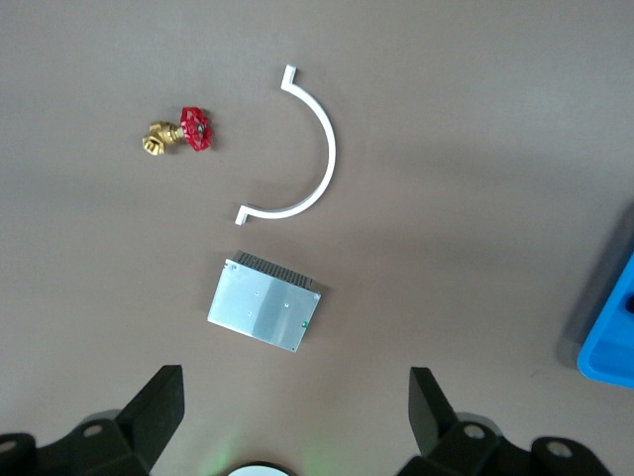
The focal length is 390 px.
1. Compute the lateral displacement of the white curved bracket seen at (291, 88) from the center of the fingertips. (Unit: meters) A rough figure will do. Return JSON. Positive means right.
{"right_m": -0.02}
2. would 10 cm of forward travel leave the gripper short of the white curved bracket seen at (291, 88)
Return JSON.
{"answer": true}
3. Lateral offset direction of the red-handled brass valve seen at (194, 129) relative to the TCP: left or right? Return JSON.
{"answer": "left"}
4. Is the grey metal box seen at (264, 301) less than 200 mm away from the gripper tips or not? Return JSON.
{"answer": false}
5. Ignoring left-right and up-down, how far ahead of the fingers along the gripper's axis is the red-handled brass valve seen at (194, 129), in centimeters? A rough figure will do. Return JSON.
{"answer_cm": 28}
